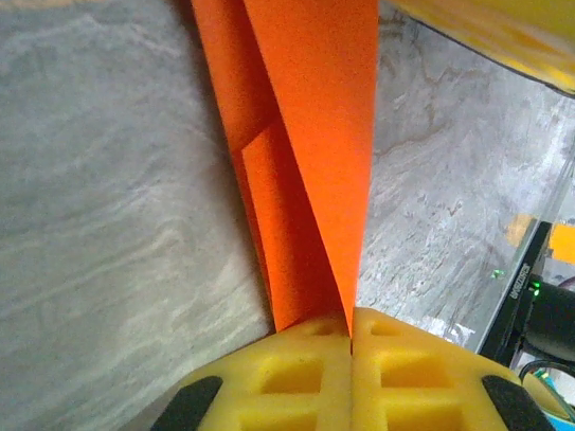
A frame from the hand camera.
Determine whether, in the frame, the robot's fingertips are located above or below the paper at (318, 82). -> The robot's fingertips appear below the paper at (318, 82) in the frame.
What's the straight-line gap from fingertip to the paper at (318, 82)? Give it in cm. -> Looks like 6 cm.
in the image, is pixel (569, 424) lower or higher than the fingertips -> Pixel (569, 424) is lower in the image.
